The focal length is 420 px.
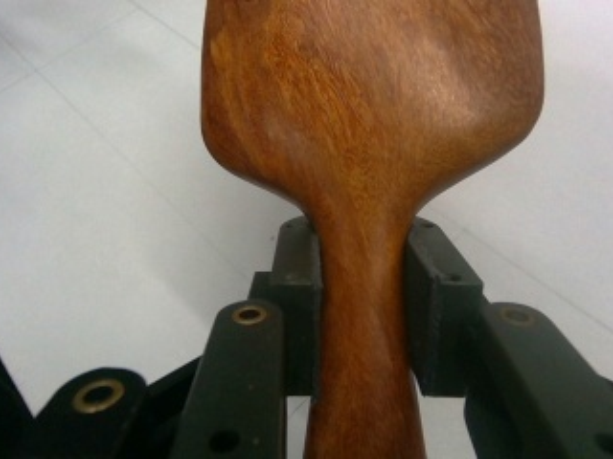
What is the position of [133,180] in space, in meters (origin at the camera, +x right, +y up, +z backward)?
(-0.102, 0.029, -0.249)

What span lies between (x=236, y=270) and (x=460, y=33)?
6.17 inches

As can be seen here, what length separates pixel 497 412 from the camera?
60mm

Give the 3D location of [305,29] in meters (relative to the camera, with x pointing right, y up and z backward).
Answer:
(0.000, 0.042, -0.087)

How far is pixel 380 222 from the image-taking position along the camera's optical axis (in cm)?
8.8

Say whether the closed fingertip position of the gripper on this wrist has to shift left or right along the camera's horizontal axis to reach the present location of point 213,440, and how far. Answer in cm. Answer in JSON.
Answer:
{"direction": "left", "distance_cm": 2.2}

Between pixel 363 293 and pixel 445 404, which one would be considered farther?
pixel 445 404

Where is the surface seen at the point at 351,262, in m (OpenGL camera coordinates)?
(0.009, -0.007, -0.087)

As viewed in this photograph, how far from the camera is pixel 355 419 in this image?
81mm

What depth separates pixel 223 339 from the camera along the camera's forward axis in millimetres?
65

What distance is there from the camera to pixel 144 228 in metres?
0.23

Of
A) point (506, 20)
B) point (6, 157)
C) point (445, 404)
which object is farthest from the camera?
point (6, 157)

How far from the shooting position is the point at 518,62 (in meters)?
0.09

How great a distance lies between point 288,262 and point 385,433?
0.04 meters

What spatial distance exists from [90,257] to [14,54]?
209mm

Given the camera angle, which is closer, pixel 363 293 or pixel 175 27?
pixel 363 293

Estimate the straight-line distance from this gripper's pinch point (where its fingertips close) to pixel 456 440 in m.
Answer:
0.11

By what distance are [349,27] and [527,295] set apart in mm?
156

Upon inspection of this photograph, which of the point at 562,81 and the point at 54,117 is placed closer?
the point at 562,81

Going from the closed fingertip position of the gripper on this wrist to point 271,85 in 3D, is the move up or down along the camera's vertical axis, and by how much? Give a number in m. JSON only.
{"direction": "up", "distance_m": 0.037}

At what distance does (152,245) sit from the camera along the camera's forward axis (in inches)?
8.87

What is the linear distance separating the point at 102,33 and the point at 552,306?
1.170 feet

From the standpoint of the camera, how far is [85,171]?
0.841 feet

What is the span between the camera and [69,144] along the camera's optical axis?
0.884 feet

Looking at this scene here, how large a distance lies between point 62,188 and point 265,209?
127mm

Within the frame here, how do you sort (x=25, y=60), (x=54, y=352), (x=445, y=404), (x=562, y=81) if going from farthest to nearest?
1. (x=25, y=60)
2. (x=562, y=81)
3. (x=54, y=352)
4. (x=445, y=404)

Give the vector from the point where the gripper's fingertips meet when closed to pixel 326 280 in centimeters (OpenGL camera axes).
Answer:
(-0.8, -0.4, 2.4)
